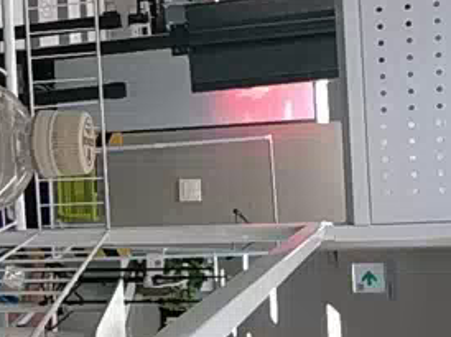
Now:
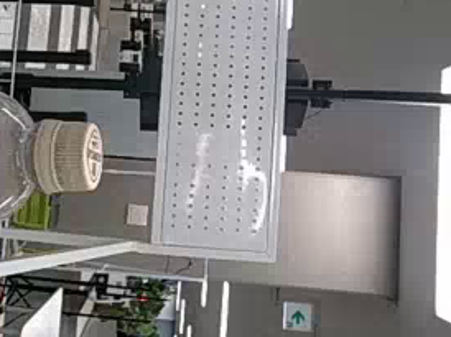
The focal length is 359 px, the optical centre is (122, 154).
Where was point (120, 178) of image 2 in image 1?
[167, 151]
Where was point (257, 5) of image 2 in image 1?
out of view
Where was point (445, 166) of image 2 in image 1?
out of view
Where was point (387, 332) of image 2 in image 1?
out of view
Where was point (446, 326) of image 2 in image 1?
out of view
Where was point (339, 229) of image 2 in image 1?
hidden
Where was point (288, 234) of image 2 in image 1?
hidden
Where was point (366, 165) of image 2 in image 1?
hidden
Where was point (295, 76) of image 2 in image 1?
out of view
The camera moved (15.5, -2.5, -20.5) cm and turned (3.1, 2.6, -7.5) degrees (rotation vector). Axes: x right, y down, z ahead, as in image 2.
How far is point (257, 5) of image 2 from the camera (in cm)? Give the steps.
In image 1: out of view, so can't triangulate
Depth by eye ≈ 56.5 cm
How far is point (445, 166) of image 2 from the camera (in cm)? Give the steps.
In image 1: out of view, so can't triangulate
Depth by eye ≈ 168.9 cm
